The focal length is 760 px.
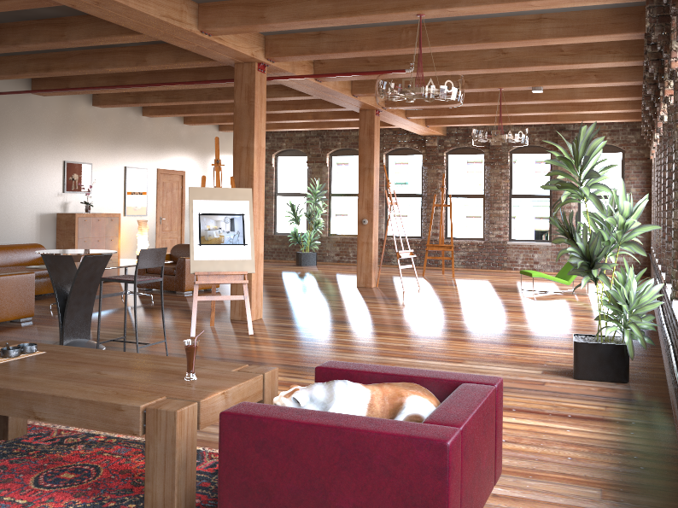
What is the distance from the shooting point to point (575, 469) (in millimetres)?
4071

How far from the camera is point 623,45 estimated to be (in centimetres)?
871

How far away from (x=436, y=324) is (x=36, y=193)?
23.2 feet

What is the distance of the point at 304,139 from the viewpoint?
61.3 feet

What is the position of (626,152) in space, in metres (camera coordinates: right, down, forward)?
(6.09, -2.16, 15.98)

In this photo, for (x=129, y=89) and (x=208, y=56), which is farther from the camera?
(x=129, y=89)

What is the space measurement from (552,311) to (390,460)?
8331 millimetres

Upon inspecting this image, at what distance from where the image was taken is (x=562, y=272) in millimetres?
12996

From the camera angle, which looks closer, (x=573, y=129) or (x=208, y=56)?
(x=208, y=56)

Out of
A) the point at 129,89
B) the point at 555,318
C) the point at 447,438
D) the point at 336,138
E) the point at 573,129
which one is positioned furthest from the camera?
the point at 336,138

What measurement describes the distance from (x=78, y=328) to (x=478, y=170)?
12.0 meters

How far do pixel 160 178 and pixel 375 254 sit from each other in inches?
199

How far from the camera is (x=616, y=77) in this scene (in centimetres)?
1013

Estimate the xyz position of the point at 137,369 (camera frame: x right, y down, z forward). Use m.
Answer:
(-0.98, 0.56, 3.73)

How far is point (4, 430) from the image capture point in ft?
14.1

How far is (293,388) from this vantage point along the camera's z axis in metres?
3.24

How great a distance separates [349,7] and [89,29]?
9.76 ft

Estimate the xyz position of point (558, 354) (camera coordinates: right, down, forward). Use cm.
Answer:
(208, 95, 727)

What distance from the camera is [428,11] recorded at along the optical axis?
260 inches

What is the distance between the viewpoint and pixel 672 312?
604 cm

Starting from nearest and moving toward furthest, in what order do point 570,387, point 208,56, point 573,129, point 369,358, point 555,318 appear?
point 570,387 < point 369,358 < point 208,56 < point 555,318 < point 573,129

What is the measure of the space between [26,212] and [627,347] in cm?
953

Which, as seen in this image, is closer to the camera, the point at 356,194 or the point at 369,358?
the point at 369,358
